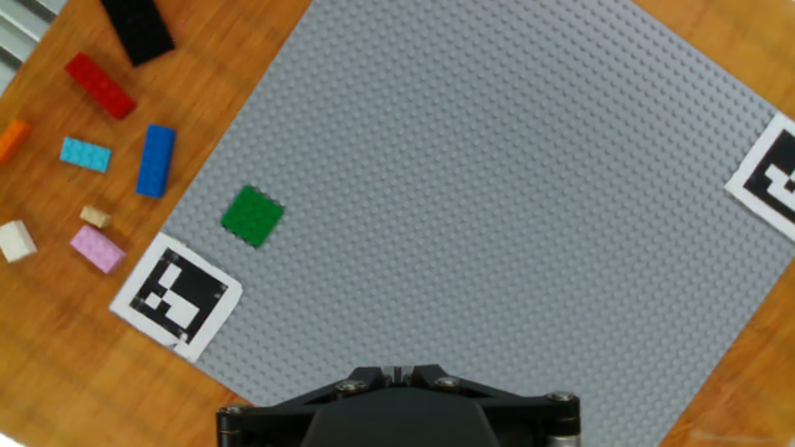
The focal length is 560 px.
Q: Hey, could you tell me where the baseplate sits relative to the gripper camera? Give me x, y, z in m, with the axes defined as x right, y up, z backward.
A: (0.063, 0.061, -0.393)
